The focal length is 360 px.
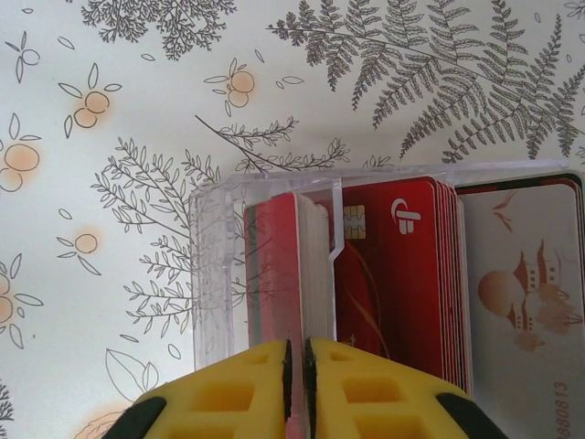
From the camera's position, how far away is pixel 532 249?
3.61 inches

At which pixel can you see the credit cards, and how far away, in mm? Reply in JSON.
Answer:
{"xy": [402, 274], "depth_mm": 101}

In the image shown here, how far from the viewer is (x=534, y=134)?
17.3 cm

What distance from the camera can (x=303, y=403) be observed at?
8.8cm

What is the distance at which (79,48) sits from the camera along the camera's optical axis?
0.148 meters

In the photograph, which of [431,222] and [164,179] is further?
[164,179]

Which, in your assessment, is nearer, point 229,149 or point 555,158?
point 229,149

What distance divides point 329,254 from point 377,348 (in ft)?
0.106

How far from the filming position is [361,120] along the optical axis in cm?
16.2

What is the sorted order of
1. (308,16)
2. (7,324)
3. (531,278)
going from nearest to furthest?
(531,278) → (7,324) → (308,16)

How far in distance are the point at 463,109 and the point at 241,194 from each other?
0.370 feet

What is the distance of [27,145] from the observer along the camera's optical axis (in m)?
0.144

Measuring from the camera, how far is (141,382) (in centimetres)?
14.6

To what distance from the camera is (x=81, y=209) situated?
14.5cm

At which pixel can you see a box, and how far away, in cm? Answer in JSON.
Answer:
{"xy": [219, 274], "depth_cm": 15.1}

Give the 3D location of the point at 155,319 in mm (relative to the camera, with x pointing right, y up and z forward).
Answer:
(-58, -42, 147)

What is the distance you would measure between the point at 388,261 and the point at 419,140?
85mm

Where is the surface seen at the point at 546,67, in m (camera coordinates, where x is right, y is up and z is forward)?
(0.125, 0.076, 0.176)

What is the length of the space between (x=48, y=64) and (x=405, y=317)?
168mm
